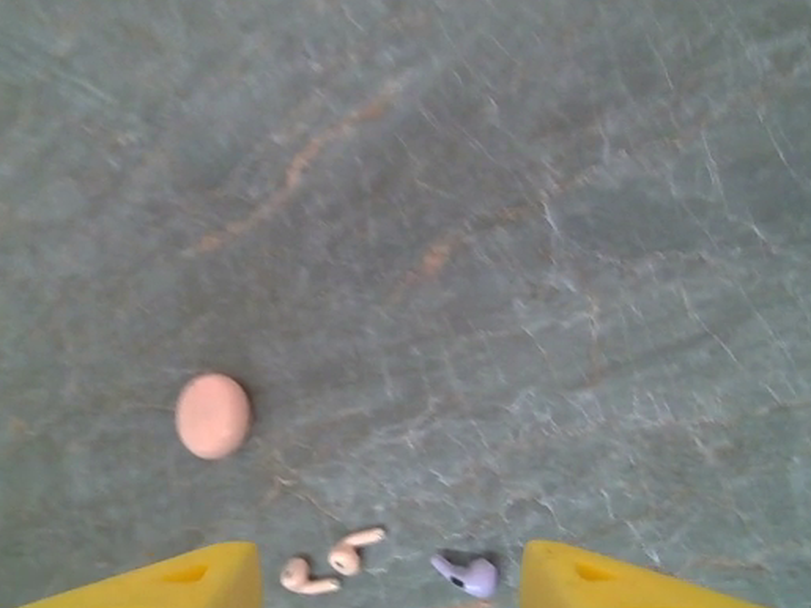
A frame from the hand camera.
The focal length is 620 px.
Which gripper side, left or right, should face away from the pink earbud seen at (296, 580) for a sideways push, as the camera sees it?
right

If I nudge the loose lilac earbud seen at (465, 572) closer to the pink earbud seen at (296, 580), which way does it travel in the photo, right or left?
left

